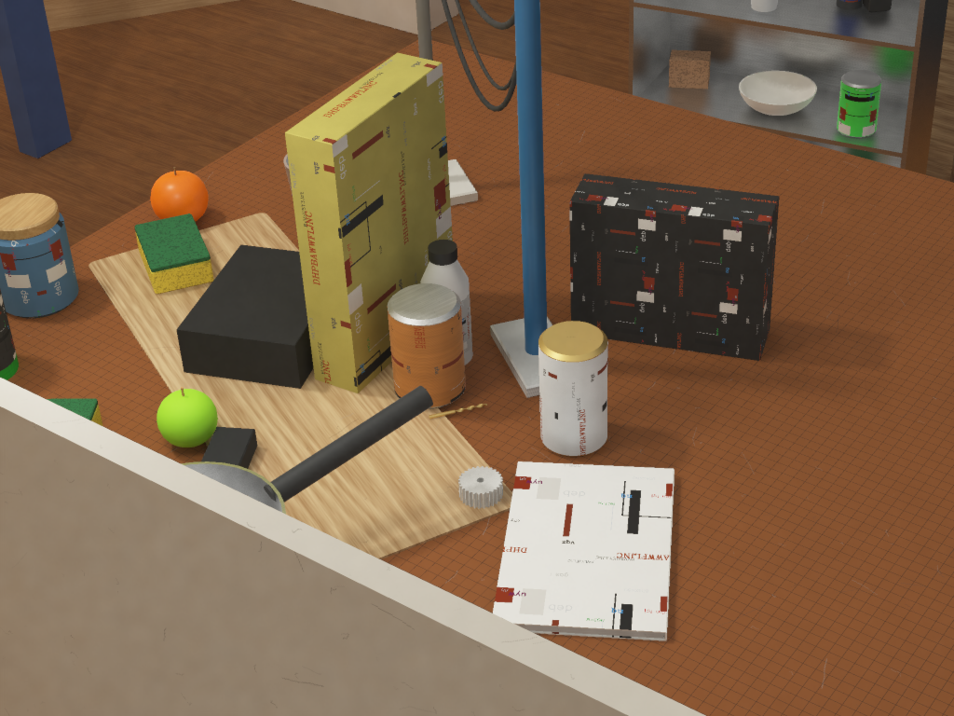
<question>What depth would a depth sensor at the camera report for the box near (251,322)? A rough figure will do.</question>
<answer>6 feet</answer>
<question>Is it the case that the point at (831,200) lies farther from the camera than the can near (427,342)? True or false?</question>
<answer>true</answer>
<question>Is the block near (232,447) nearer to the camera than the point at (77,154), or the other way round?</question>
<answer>the block near (232,447)</answer>
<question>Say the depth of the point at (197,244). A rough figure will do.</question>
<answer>6 feet</answer>
